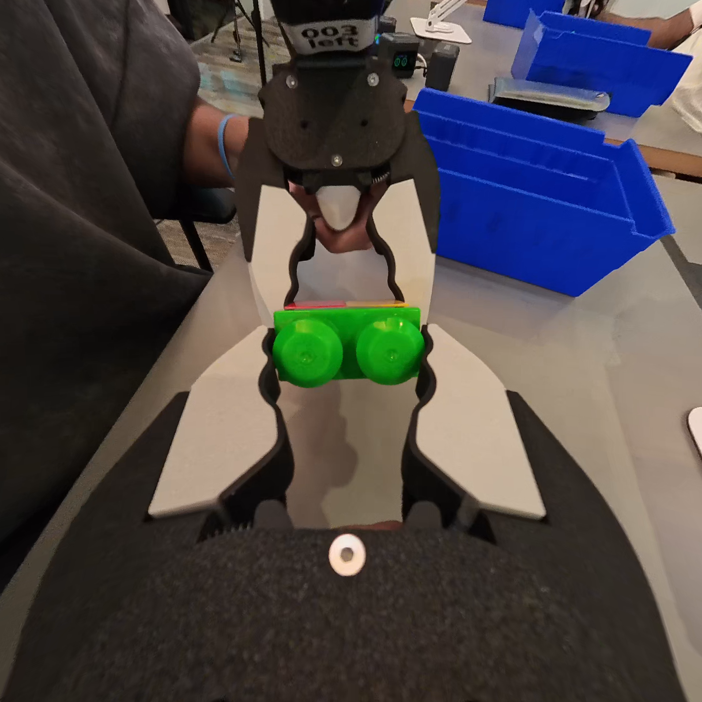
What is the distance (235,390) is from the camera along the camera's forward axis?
8.9 cm

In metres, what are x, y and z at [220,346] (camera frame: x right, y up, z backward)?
(-0.121, 0.005, -0.272)

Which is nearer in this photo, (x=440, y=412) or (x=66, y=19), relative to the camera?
(x=440, y=412)

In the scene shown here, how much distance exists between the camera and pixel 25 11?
0.16m

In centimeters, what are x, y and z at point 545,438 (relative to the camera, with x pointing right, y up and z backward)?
(4.9, -2.2, -7.5)

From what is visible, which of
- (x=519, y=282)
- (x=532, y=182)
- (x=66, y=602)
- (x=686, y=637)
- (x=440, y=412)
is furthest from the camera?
(x=532, y=182)

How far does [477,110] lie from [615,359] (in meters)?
0.36

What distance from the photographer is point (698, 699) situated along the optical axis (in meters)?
0.18

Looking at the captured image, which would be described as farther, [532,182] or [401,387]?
[532,182]

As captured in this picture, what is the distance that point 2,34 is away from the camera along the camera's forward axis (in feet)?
0.51

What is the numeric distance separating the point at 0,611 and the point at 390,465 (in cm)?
24.4

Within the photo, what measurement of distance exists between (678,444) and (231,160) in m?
0.50

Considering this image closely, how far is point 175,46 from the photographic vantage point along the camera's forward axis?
28.4 cm

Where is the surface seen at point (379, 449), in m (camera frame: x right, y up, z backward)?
(0.023, -0.079, -0.237)

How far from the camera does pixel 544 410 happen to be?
27.1cm

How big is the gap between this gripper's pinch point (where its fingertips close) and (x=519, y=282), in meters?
0.31

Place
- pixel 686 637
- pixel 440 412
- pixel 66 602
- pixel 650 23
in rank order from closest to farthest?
pixel 66 602 < pixel 440 412 < pixel 686 637 < pixel 650 23

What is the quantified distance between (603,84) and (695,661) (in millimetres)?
906

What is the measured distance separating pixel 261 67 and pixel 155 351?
198.9cm

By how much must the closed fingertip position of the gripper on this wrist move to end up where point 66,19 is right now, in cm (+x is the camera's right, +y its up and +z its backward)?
(-20.0, 22.4, -6.4)

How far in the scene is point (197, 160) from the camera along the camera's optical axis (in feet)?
1.07

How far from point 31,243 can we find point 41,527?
0.658 feet

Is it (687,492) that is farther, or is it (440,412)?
(687,492)

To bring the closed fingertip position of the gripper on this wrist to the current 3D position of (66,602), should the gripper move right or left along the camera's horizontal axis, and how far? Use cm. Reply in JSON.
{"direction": "left", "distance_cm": 4.4}

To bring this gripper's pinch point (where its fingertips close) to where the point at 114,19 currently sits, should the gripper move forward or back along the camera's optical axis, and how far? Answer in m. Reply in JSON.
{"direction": "forward", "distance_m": 0.096}

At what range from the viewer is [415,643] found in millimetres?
40

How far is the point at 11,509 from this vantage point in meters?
0.19
